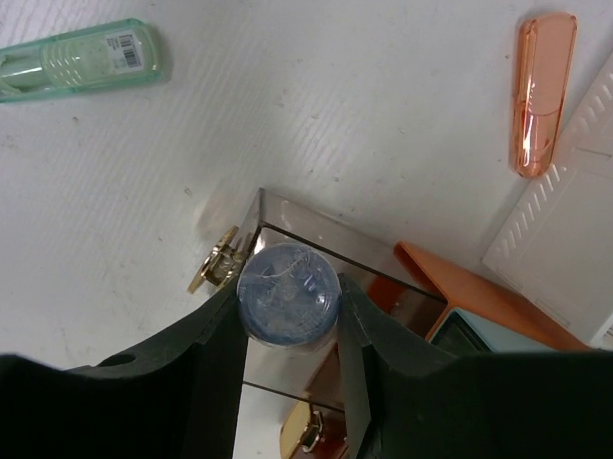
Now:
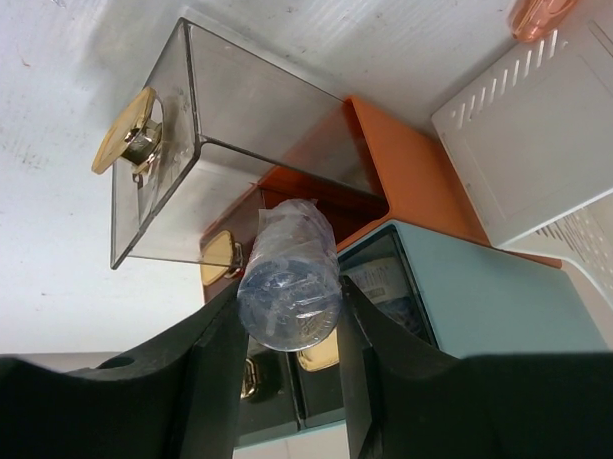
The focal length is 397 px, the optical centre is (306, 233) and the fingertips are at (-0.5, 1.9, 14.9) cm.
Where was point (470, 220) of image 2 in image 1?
[550, 332]
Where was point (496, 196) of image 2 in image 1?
[566, 296]
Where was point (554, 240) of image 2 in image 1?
out of view
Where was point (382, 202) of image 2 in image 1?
[442, 302]
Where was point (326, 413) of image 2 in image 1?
out of view
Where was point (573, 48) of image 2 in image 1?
[572, 168]
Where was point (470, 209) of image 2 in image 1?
[547, 320]
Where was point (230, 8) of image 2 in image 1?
[295, 183]
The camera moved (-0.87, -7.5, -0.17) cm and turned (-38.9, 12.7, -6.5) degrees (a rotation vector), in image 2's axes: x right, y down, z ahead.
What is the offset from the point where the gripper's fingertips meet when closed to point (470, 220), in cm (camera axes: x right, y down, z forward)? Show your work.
Match in image 1: (550, 332)
Lens distortion: small
With the camera's turn undone = (550, 332) rotated by (38.9, -12.7, 6.5) degrees = (451, 75)
Shift in y = 75 - 220 = -145 px
Pixels from centre = 75 - 233 = -158 px
Depth = (focal length * move down - pixels from centre * move ahead) / shift = (397 * (-7.5) - (-158) * (-0.17)) / (-145) = (-2977.5 - 26.86) / (-145) = -3004.36 / (-145) = 20.7 cm
Right of the camera = (x - centre x) * depth / focal length = (470 - 306) * 20.7 / 397 = 8.6 cm
Down from the camera = (y - centre y) * depth / focal length = (220 - 233) * 20.7 / 397 = -0.7 cm
From the fingertips = (right, down, depth) - fingertips = (8.6, -0.7, 20.7) - (-0.5, 1.9, 14.9) = (9.1, -2.6, 5.8) cm
If I closed now, would that point be between the fingertips? no
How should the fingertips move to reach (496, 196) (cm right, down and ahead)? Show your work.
Match in image 1: (566, 296)
Lens distortion: small
With the camera's turn undone = (566, 296) rotated by (38.9, -12.7, 6.5) degrees = (480, 40)
Shift in y = 40 - 196 = -156 px
Pixels from centre = 40 - 233 = -193 px
Depth = (focal length * move down - pixels from centre * move ahead) / shift = (397 * (-7.5) - (-193) * (-0.17)) / (-156) = (-2977.5 - 32.81) / (-156) = -3010.31 / (-156) = 19.3 cm
Right of the camera = (x - centre x) * depth / focal length = (496 - 306) * 19.3 / 397 = 9.2 cm
Down from the camera = (y - centre y) * depth / focal length = (196 - 233) * 19.3 / 397 = -1.8 cm
From the fingertips = (right, down, depth) - fingertips = (9.2, -1.8, 19.3) - (-0.5, 1.9, 14.9) = (9.7, -3.7, 4.4) cm
If I closed now, would that point be between the fingertips? no
